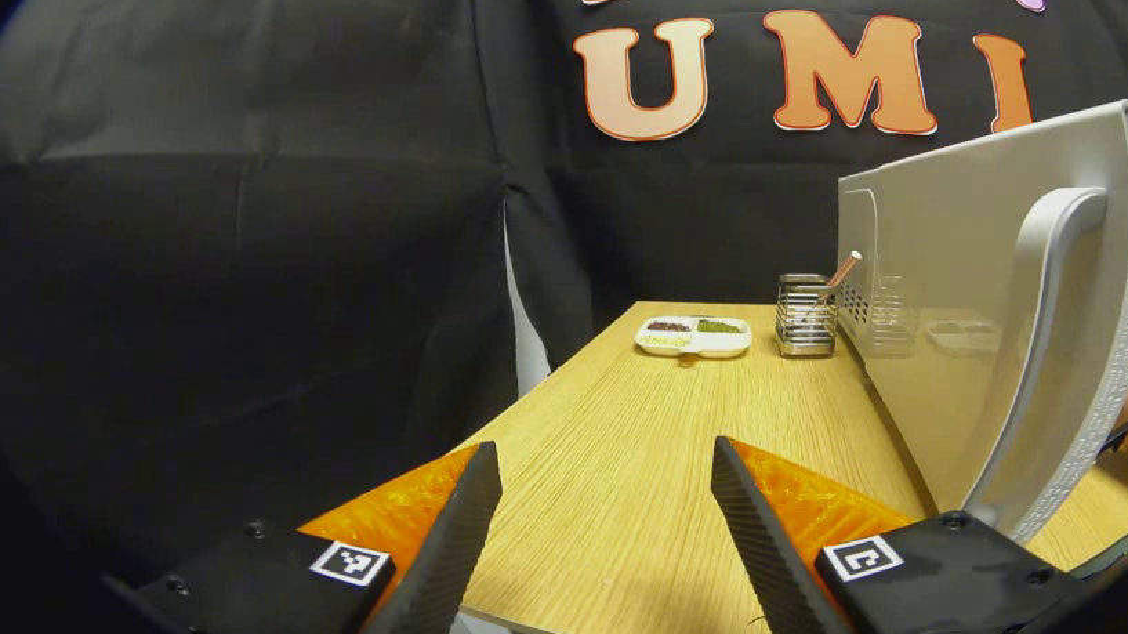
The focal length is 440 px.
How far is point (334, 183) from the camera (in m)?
0.583
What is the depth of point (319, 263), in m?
0.558
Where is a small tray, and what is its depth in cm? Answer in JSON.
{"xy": [693, 336], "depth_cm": 61.5}
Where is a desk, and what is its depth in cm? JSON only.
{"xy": [610, 444], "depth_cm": 33.9}
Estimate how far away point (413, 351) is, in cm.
75.2
